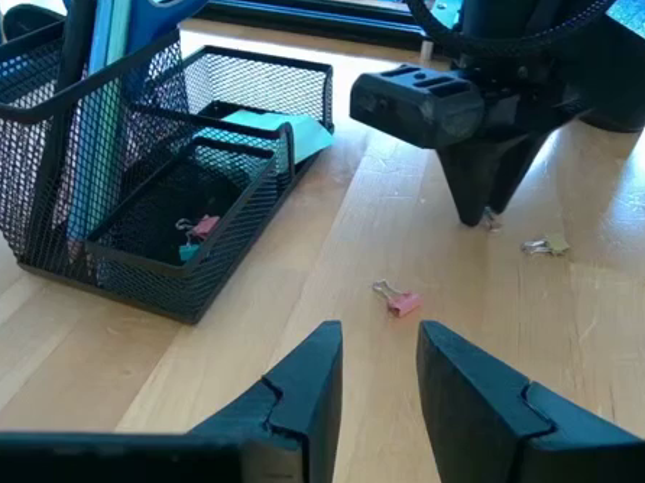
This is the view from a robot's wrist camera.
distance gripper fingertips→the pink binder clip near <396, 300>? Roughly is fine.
~5 inches.

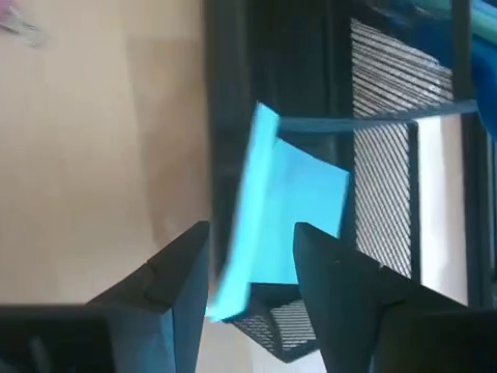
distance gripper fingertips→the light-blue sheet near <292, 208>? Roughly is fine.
~4 inches.

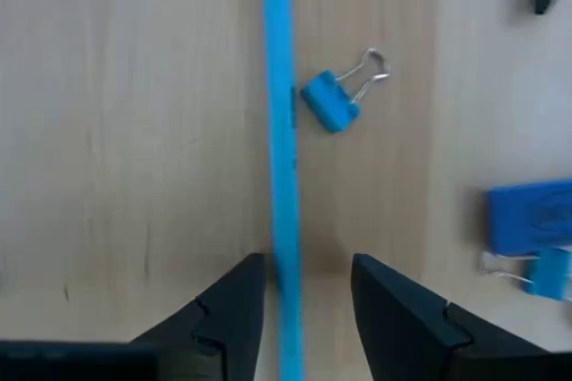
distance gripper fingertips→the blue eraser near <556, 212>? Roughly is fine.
~3 inches.

